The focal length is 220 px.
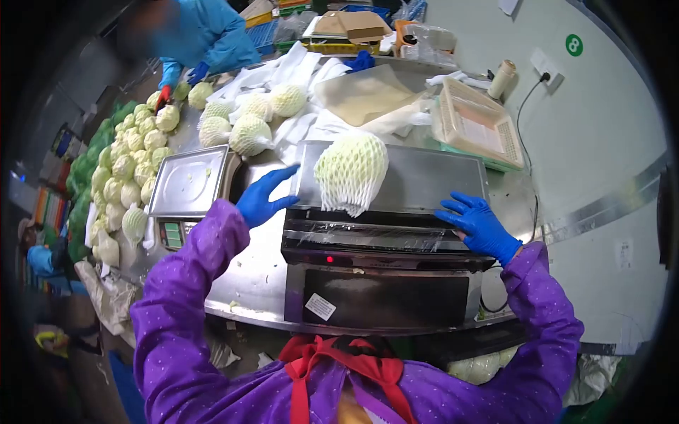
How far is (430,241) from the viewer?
422 millimetres

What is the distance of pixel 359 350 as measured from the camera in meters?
0.377

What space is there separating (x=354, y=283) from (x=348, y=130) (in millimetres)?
429

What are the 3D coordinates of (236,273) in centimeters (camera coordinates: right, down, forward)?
(-31.0, 18.3, 58.2)

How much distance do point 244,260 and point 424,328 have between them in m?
0.532

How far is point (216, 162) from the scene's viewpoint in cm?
59.2

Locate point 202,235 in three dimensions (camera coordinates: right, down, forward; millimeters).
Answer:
(-216, 36, 293)

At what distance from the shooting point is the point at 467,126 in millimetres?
611

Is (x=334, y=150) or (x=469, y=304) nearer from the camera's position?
(x=334, y=150)

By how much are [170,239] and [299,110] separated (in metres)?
0.653

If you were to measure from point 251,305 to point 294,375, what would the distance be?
39.3cm

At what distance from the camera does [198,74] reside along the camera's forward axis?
695 mm

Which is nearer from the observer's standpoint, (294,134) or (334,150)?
(334,150)

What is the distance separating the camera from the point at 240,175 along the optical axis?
0.677m

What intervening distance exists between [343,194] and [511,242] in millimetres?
316

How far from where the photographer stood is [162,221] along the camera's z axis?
22.49 inches

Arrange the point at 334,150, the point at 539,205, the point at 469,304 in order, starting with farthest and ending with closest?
the point at 539,205, the point at 469,304, the point at 334,150

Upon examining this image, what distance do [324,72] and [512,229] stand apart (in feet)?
3.080

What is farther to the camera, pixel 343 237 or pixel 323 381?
pixel 343 237

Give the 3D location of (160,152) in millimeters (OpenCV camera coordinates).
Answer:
(-714, -239, 628)

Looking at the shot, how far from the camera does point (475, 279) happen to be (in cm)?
43.6

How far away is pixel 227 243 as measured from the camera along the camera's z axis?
30.5 cm

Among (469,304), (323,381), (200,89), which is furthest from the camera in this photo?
(200,89)
